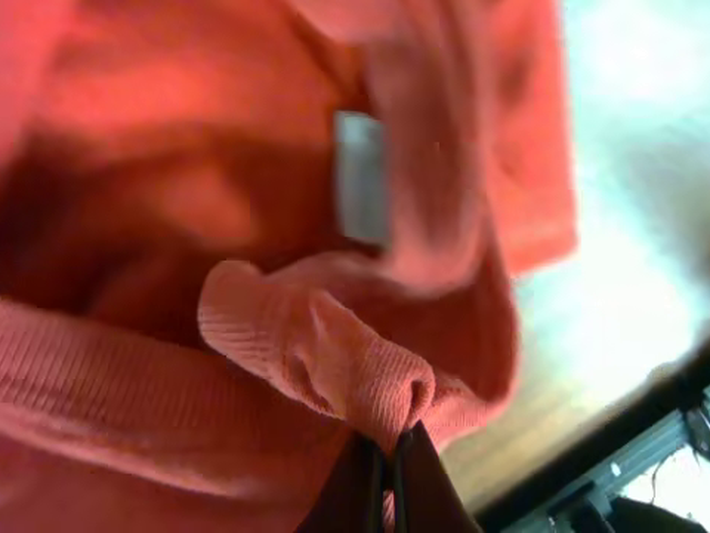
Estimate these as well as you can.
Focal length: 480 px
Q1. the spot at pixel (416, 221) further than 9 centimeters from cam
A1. Yes.

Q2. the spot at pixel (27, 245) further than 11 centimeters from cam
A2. Yes.

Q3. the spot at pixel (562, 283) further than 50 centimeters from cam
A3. No.

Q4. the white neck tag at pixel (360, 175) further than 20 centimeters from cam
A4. No.

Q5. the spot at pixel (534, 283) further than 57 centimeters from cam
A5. No.

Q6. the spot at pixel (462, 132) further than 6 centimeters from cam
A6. Yes.

